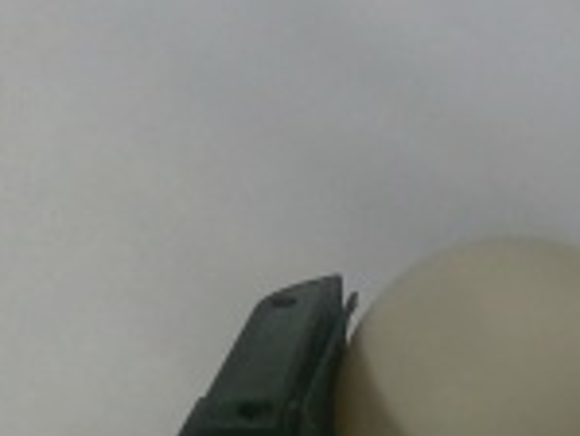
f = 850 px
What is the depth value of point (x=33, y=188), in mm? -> Roughly 215 millimetres.
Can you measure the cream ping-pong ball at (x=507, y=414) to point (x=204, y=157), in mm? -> Best guess: 142 millimetres.
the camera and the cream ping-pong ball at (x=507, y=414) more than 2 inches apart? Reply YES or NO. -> YES.
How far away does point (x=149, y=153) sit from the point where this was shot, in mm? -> Roughly 215 millimetres.
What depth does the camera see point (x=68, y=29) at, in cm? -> 23.1 centimetres, roughly.
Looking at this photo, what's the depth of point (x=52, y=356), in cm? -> Looks like 19.8 centimetres.
